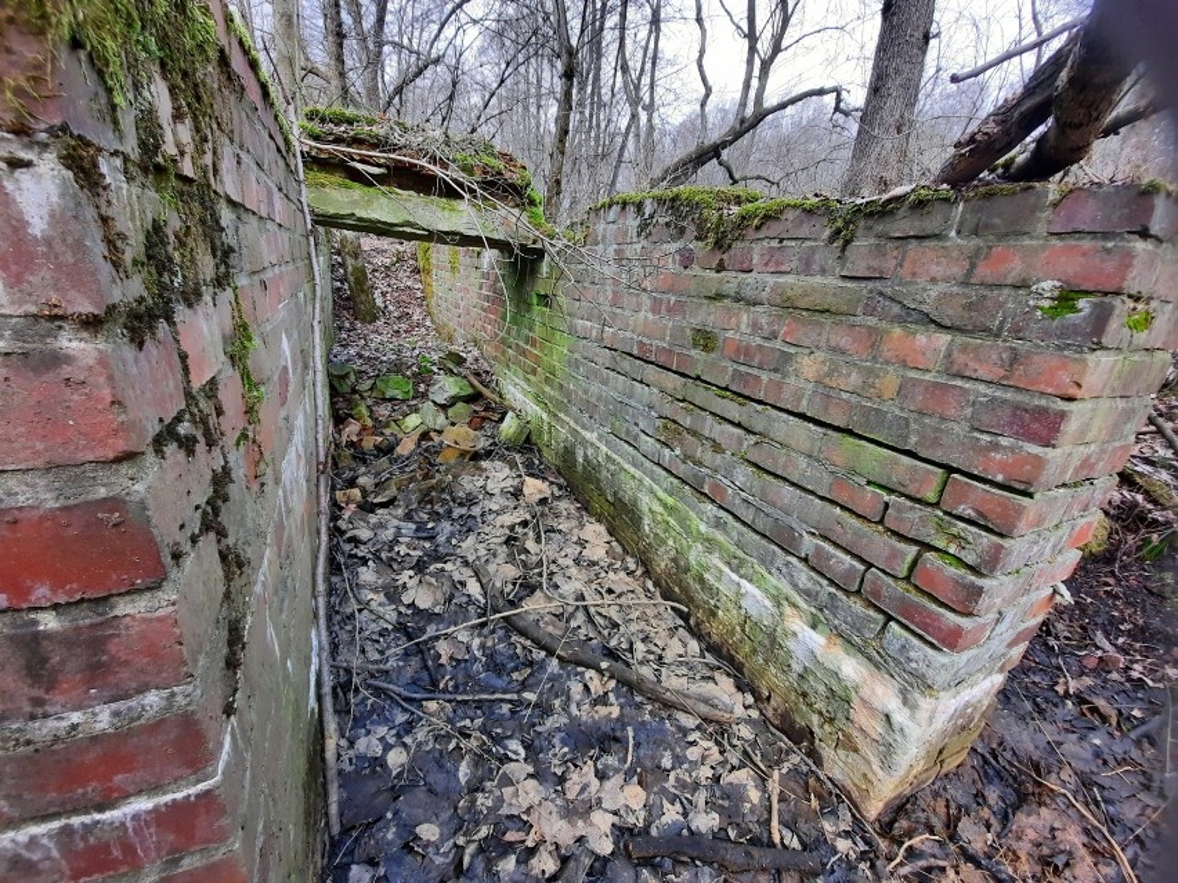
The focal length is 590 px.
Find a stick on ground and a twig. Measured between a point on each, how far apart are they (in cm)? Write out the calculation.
Stick on ground: pixel (593, 658), depth ≈ 149.5 cm
Twig: pixel (524, 611), depth ≈ 163.7 cm
Difference across the image ≈ 20.6 cm
Depth difference = 163.7 - 149.5 = 14.2 cm
Total distance = √(difference across the image² + depth difference²) = √(20.6² + 14.2²) = 25.0 cm
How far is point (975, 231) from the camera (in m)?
0.974
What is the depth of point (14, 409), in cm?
45.1
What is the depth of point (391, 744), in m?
1.271
